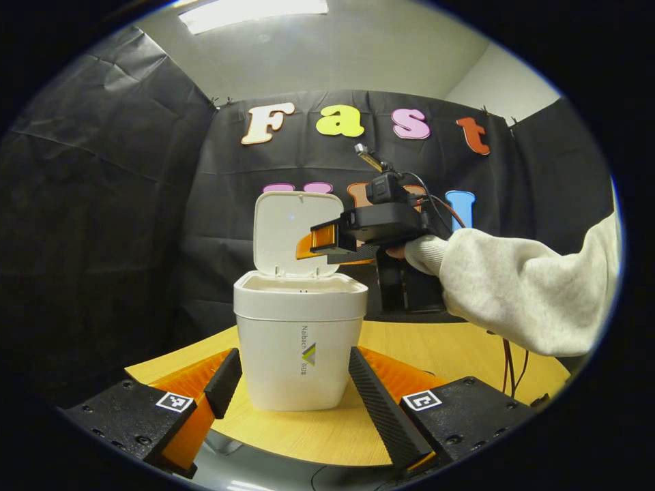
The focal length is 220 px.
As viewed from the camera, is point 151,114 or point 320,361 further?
point 151,114

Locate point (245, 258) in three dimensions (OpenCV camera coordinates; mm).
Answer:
(-360, 68, 907)

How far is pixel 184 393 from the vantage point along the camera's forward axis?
0.062 meters

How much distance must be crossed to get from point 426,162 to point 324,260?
0.731m

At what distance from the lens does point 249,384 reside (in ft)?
0.897

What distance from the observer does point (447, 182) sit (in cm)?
82.2

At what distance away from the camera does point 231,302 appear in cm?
91.3

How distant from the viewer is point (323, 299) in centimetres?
27.1

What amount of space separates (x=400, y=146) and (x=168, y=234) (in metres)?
1.108

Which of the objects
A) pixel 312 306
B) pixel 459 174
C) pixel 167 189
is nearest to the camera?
pixel 312 306

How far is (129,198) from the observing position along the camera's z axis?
48.1 centimetres

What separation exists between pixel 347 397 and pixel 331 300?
29.1 cm

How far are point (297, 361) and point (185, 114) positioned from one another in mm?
1126

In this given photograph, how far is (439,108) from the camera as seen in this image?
30.52 inches

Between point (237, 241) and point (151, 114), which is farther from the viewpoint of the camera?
point (237, 241)

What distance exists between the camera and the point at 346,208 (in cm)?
85.8

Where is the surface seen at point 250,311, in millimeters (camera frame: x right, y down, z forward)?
(-98, 99, 255)
